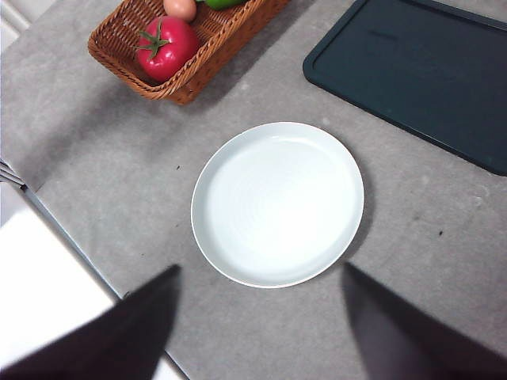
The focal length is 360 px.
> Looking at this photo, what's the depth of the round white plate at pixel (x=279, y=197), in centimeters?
38.6 centimeters
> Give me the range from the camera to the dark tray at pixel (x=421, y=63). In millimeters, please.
401 millimeters
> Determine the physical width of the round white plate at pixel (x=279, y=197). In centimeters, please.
18.4 centimeters
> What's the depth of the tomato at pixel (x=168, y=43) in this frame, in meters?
0.451 meters
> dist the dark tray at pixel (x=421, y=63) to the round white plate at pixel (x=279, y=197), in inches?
8.6 inches
